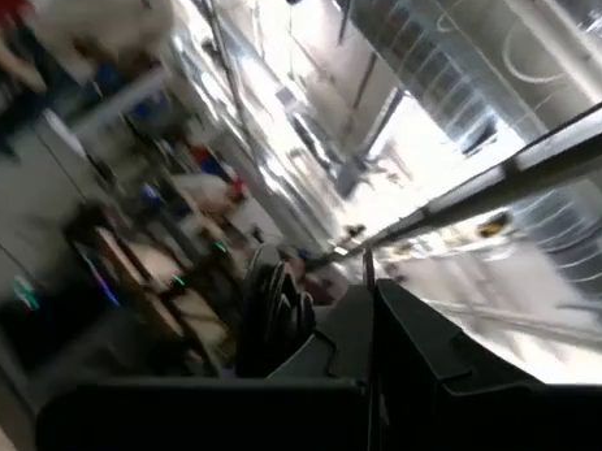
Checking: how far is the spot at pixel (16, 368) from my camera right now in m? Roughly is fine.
2.3 m.
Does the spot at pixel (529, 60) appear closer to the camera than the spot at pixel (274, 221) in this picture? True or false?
True.
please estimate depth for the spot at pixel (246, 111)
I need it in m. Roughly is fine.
6.0 m.
